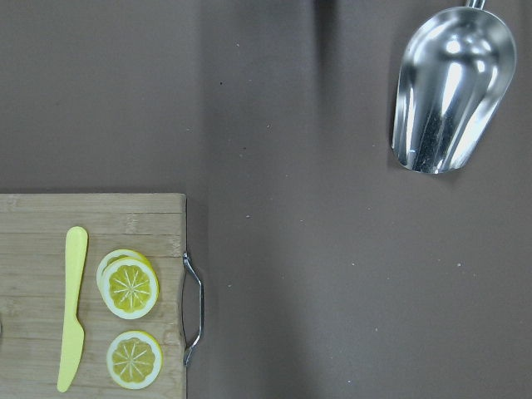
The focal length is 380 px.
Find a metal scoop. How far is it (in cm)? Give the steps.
Location: (459, 58)
Edge pixels: (402, 61), (495, 110)
Size in pixels = sqrt((495 - 402)**2 + (110 - 61)**2) = 105 px
True size ~ 9.4 cm
Depth = focal length * true size / size in pixels = 380 * 9.4 / 105 = 34.0 cm
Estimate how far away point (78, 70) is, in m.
0.416
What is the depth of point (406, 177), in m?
0.381
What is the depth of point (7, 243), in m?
0.415
